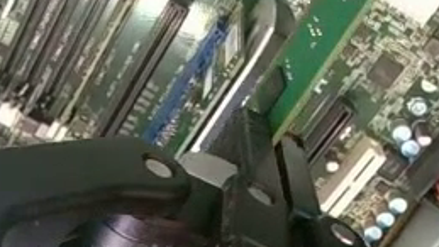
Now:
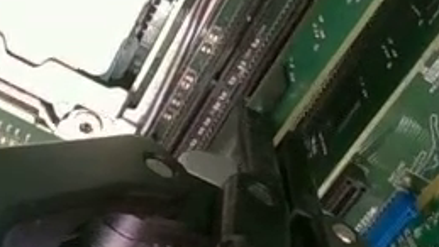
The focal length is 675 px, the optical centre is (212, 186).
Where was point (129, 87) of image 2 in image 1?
out of view
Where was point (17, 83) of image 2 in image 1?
out of view
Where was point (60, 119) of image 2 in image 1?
out of view
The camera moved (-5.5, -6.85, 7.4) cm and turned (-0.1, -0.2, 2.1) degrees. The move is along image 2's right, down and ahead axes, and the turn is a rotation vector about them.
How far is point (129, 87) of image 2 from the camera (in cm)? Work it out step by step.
In image 1: out of view, so can't triangulate
Depth ≈ 17.8 cm
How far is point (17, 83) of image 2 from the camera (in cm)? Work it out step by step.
In image 1: out of view, so can't triangulate
Depth ≈ 17.8 cm
